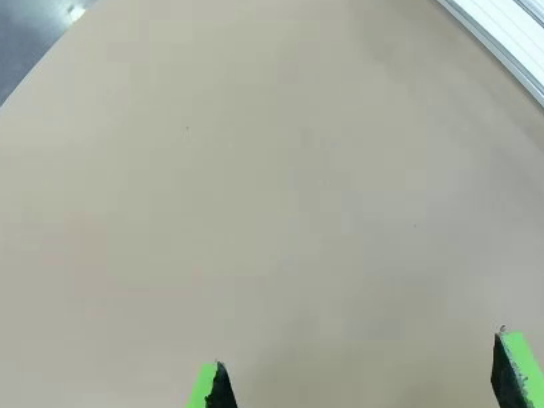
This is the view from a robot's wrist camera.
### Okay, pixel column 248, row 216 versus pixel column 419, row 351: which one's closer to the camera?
pixel column 419, row 351

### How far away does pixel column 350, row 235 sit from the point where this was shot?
24.7 cm

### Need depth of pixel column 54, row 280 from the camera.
30.2 cm

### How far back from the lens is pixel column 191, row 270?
27.1 cm

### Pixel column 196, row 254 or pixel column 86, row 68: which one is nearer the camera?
pixel column 196, row 254

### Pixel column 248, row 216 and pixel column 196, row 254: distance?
3.7 cm

